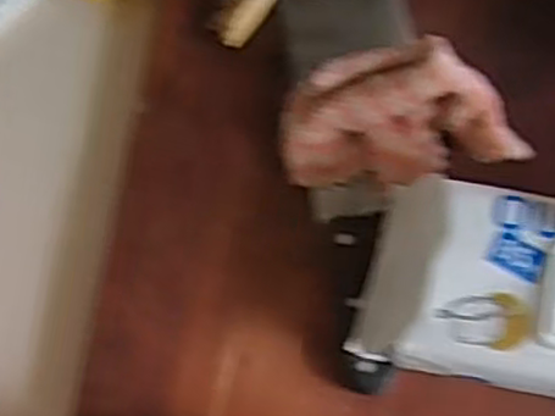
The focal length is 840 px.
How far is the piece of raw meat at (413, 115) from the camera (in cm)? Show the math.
Edge pixels: (280, 143), (501, 98)
True size: about 14.2 cm
Size in pixels = sqrt((501 - 280)^2 + (143 - 98)^2) = 226 px
Distance from the camera = focal length * true size / size in pixels = 840 * 14.2 / 226 = 52.8 cm
